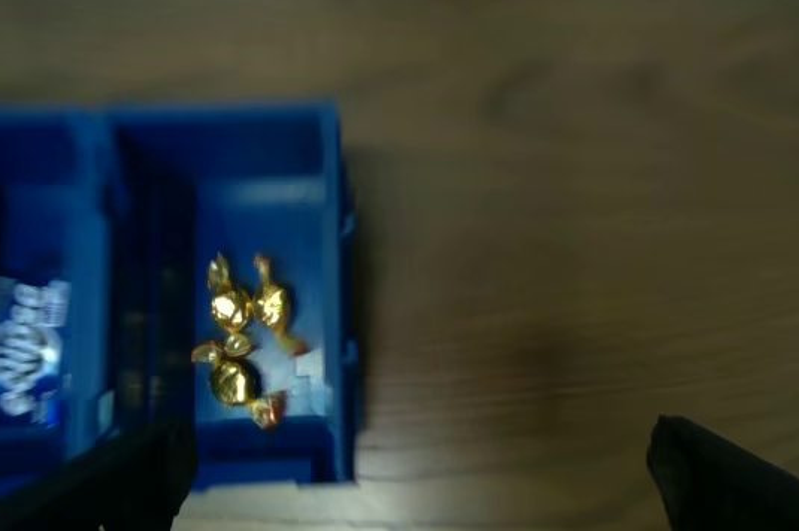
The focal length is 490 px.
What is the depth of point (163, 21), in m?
0.28
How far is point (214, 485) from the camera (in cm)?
22.7
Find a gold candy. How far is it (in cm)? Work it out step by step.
Pixel: (272, 302)
Edge pixels: (254, 259), (287, 351)
Apparent size = √((287 - 254)² + (351 - 259)²) = 98 px
True size ≈ 5.4 cm
Distance = focal length × true size / apparent size = 490 × 5.4 / 98 = 27.0 cm
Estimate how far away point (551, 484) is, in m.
0.27
